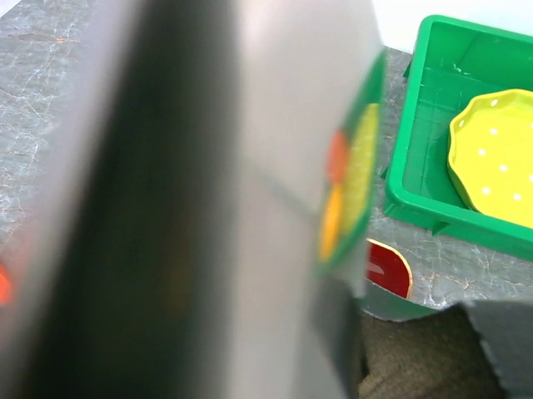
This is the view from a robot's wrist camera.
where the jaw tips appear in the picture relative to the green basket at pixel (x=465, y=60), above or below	below
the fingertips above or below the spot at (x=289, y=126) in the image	below
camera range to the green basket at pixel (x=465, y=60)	38.6 cm
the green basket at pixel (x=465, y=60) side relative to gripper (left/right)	right
